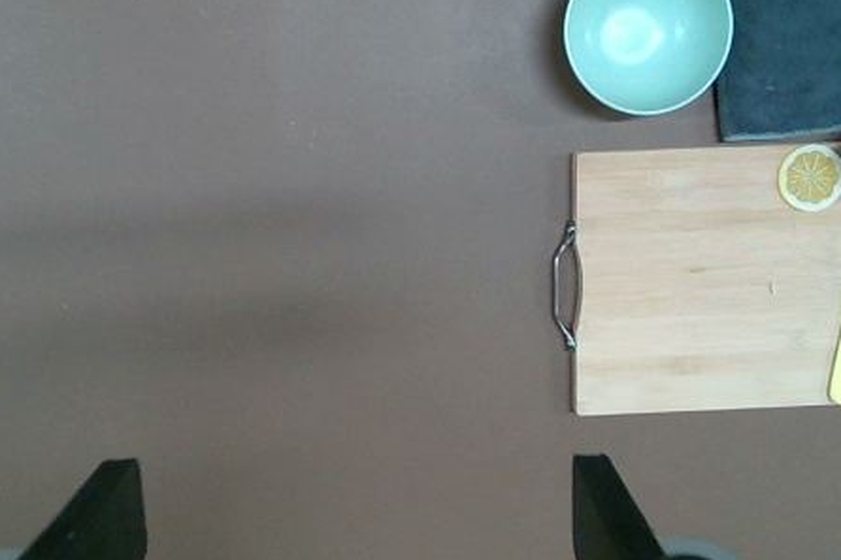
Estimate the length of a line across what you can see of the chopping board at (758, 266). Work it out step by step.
Actual span ≈ 23.5 cm
Edge pixels: (757, 145), (761, 405)
Span in the image = √((761 − 757)² + (405 − 145)²) = 260 px
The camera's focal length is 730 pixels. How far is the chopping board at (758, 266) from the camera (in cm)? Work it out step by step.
Distance = focal length × actual span ÷ span in the image = 730 × 23.5 ÷ 260 = 66.0 cm
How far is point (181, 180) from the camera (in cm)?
62.7
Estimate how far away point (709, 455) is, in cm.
66.9
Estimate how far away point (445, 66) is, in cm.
61.8
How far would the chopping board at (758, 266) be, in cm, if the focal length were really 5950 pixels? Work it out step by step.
Distance = focal length × actual span ÷ span in the image = 5950 × 23.5 ÷ 260 = 537.8 cm
